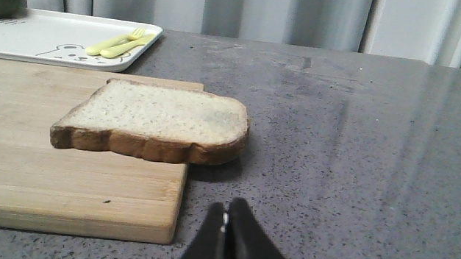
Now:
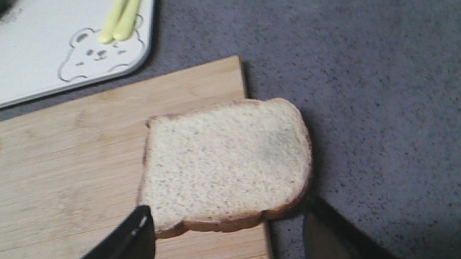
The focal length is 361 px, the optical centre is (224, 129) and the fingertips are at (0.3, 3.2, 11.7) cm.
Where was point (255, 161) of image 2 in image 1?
[197, 119]
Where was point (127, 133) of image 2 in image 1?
[81, 90]
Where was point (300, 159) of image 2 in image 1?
[237, 128]
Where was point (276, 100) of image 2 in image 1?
[228, 98]
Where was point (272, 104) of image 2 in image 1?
[224, 99]
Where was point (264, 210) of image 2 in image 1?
[193, 143]
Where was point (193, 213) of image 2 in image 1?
[125, 128]
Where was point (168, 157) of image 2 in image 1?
[117, 98]
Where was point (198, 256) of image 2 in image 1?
[109, 167]
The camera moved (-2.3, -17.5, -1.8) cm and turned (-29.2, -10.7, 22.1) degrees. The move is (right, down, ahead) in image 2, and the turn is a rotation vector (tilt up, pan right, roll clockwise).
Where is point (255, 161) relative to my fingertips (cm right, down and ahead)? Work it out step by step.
Match in image 1: (197, 119)
Lens distortion: small
With the camera's turn undone = (197, 119) rotated by (29.2, 10.7, -22.1) degrees = (224, -82)
Shift in y = -82 - 161 = -243 px
Pixels from centre = -82 - 129 = -211 px
Depth = (focal length * move down - pixels from centre * move ahead) / shift = (361 * (-17.5) - (-211) * (-1.8)) / (-243) = (-6317.5 - 379.8) / (-243) = -6697.3 / (-243) = 27.6 cm
Right of the camera = (x - centre x) * depth / focal length = (255 - 224) * 27.6 / 361 = 2.4 cm
Down from the camera = (y - centre y) * depth / focal length = (161 - 129) * 27.6 / 361 = 2.4 cm
From the fingertips = (right, down, depth) - fingertips = (2.4, 2.4, 27.6) - (0.3, 3.2, 11.7) = (2.1, -0.8, 15.9) cm
Between the fingers? no
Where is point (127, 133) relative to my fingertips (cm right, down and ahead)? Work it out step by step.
Match in image 1: (81, 90)
Lens distortion: small
With the camera's turn undone = (81, 90) rotated by (29.2, 10.7, -22.1) degrees = (96, -56)
Shift in y = -56 - 133 = -189 px
Pixels from centre = -56 - 129 = -185 px
Depth = (focal length * move down - pixels from centre * move ahead) / shift = (361 * (-17.5) - (-185) * (-1.8)) / (-189) = (-6317.5 - 333) / (-189) = -6650.5 / (-189) = 35.2 cm
Right of the camera = (x - centre x) * depth / focal length = (127 - 224) * 35.2 / 361 = -9.5 cm
Down from the camera = (y - centre y) * depth / focal length = (133 - 129) * 35.2 / 361 = 0.4 cm
From the fingertips = (right, down, depth) - fingertips = (-9.5, 0.4, 35.2) - (0.3, 3.2, 11.7) = (-9.8, -2.8, 23.5) cm
Between the fingers? no
